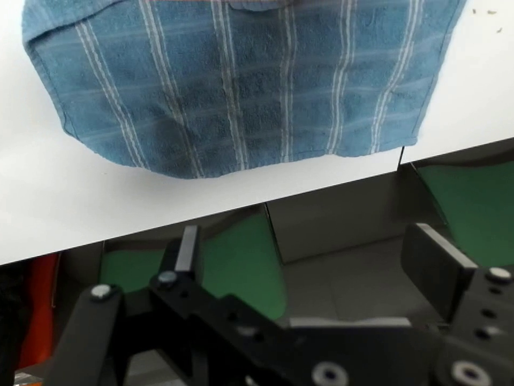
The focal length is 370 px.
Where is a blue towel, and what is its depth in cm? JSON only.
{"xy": [206, 89], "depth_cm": 36.4}
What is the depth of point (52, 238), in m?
0.530
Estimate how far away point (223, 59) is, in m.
0.340
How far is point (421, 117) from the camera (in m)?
0.442
